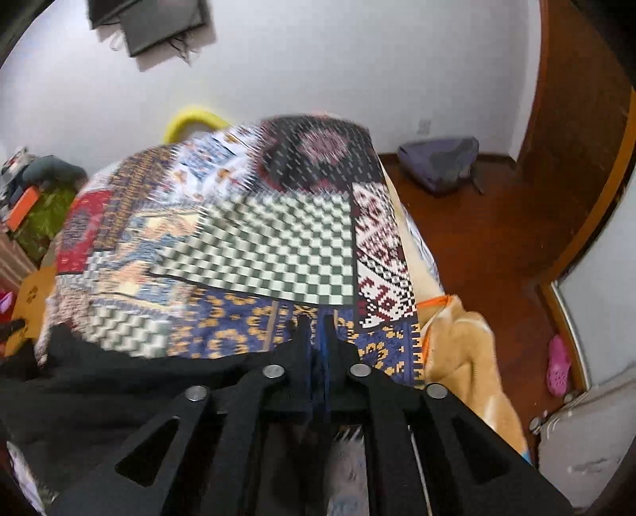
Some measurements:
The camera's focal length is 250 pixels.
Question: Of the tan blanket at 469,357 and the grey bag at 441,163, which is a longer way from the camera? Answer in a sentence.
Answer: Between the tan blanket at 469,357 and the grey bag at 441,163, the more distant from the lens is the grey bag.

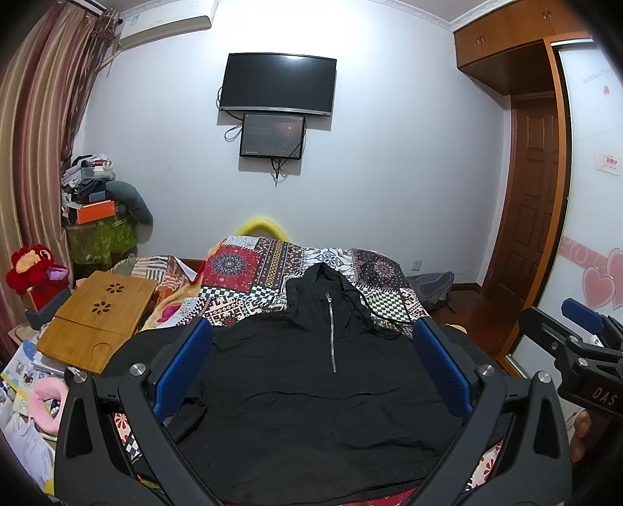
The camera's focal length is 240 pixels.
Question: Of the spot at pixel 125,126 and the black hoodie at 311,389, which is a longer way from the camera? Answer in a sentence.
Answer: Between the spot at pixel 125,126 and the black hoodie at 311,389, the more distant from the lens is the spot at pixel 125,126.

